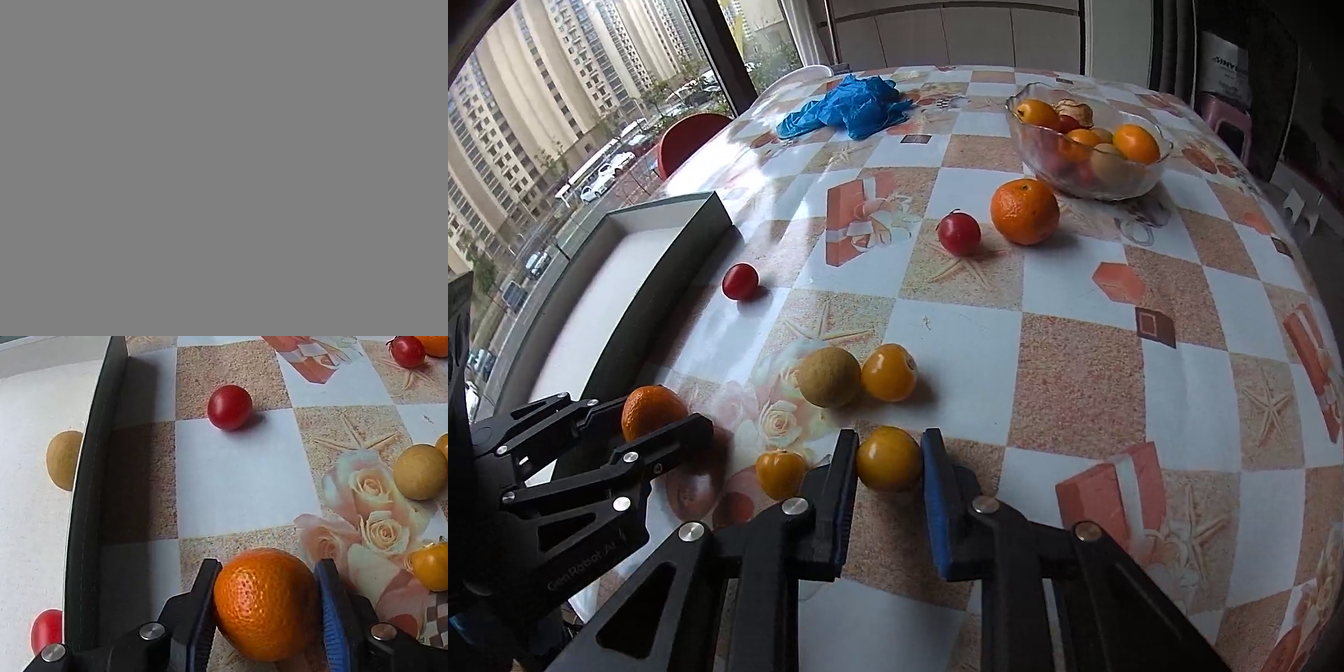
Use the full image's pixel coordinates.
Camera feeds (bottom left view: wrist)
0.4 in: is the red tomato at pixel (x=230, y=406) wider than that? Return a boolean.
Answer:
True
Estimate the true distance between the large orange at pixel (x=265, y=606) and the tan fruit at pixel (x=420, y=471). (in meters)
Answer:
0.092 m
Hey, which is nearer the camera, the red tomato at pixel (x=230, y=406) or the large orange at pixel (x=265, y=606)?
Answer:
The large orange
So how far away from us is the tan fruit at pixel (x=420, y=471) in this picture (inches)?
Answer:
5.4 in
